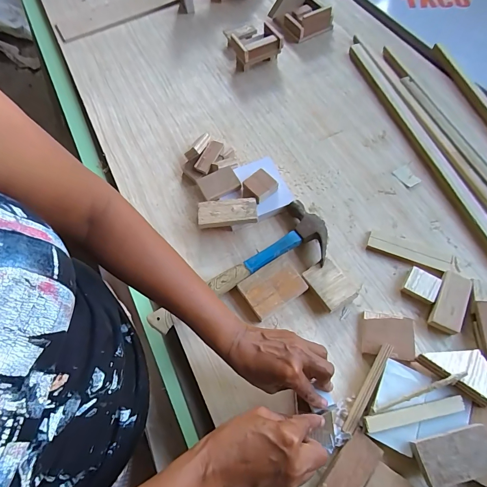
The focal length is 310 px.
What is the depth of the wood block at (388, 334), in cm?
41.7
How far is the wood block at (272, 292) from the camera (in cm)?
44.7
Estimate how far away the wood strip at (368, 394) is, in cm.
37.8
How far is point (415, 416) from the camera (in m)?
0.352
